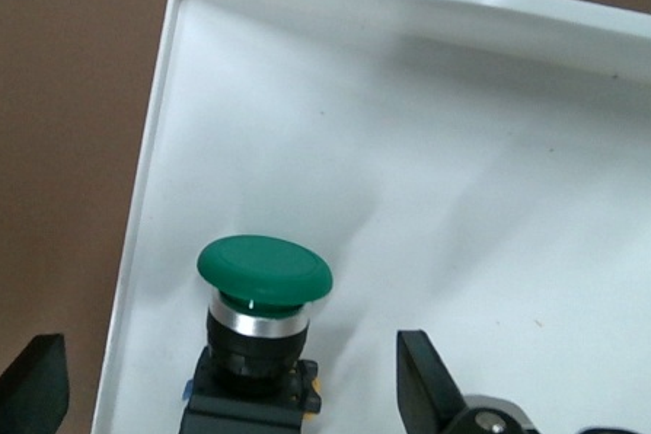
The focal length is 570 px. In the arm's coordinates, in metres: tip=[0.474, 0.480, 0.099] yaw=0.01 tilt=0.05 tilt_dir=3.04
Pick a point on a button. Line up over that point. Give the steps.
Button: at (262, 289)
Going straight down, the gripper lands at: (231, 342)
Error right in the picture ~ 0.010 m
Error up in the picture ~ 0.022 m
Picture right, in the arm's axes = (cos(yaw), sin(yaw)) = (cos(0.01), sin(0.01)) = (1.000, 0.010)
Picture up, in the arm's axes = (-sin(yaw), cos(yaw)) = (-0.010, 1.000)
Move = error right * picture right + error up * picture up = 0.010 * (1.000, 0.010) + 0.022 * (-0.010, 1.000) = (0.010, 0.022) m
New position = tip + move = (0.474, 0.480) + (0.010, 0.022) = (0.484, 0.502) m
Distance to move = sqrt(0.010**2 + 0.022**2) = 0.024 m
Lined up before moving (within 0.02 m)? 0.024 >= 0.02, so no
